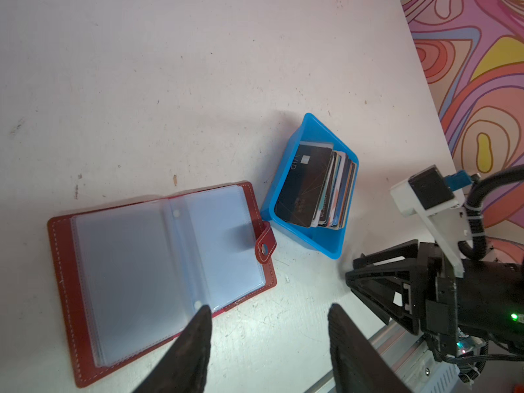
After a pan to centre the card holder at x=63, y=290 that stops halfway, on which side of centre does the card holder at x=63, y=290 remain, left or right?
=> left
Which side border of the image, left or right, has less space between it and the card holder at x=63, y=290?
=> left
